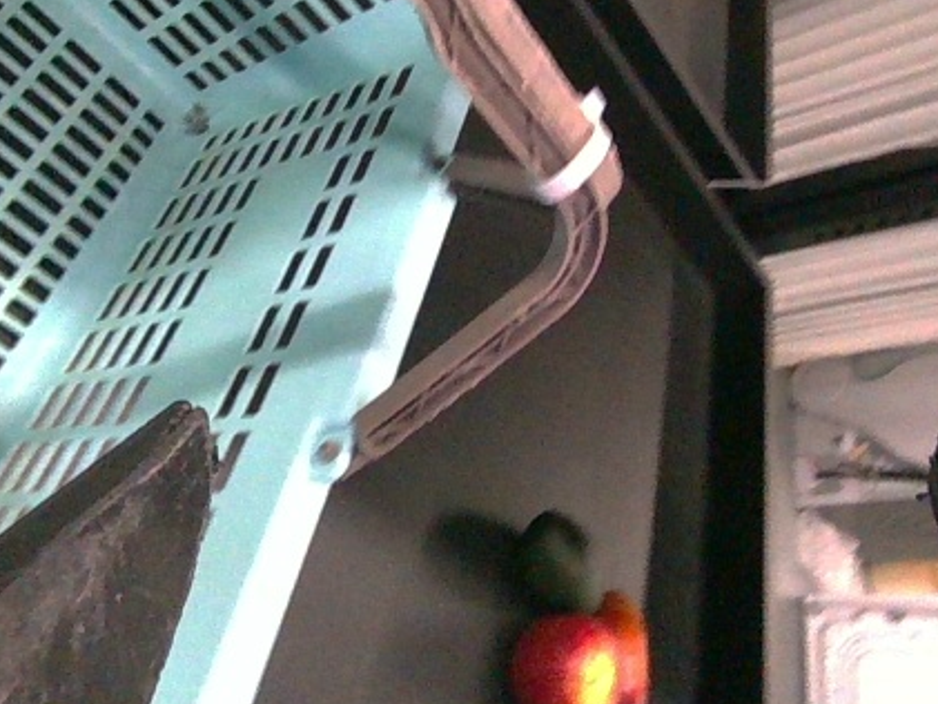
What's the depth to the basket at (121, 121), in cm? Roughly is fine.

approximately 48 cm

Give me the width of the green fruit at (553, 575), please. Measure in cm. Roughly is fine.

approximately 5 cm

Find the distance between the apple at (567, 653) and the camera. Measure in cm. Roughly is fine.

approximately 61 cm

